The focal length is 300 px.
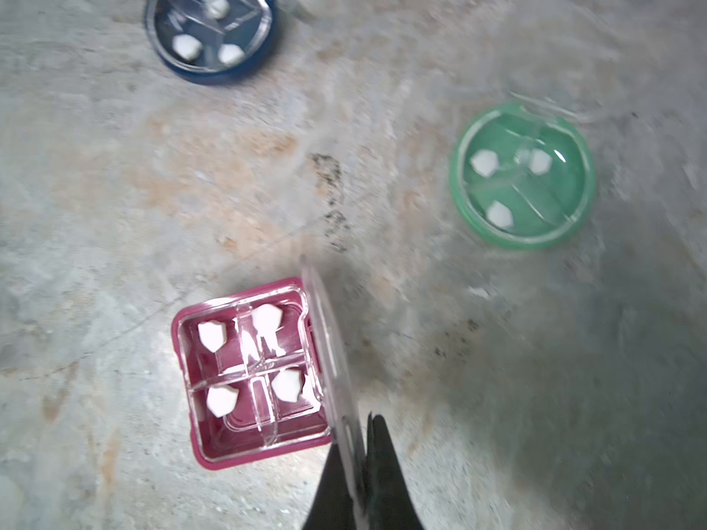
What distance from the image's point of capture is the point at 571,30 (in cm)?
18.6

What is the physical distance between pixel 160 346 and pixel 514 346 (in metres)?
0.19

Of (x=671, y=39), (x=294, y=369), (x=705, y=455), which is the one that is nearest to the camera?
(x=294, y=369)

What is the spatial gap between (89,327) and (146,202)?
0.07 metres

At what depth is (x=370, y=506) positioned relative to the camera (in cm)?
6.5

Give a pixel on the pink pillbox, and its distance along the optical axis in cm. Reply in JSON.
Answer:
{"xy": [251, 367], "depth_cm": 13.6}

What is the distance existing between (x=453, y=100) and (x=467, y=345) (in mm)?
134

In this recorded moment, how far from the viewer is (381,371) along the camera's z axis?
16.0 centimetres

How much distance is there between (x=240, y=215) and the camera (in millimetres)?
171

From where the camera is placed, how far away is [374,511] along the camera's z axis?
0.06m

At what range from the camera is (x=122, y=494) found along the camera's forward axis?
0.15 meters

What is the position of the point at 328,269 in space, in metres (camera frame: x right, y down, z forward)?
(-0.014, 0.002, 0.167)

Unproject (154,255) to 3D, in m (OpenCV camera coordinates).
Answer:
(-0.112, -0.005, 0.168)

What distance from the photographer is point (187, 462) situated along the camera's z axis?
0.15 meters

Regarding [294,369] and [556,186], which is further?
[556,186]

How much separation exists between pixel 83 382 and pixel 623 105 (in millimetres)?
346

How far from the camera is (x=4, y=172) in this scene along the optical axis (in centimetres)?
17.4
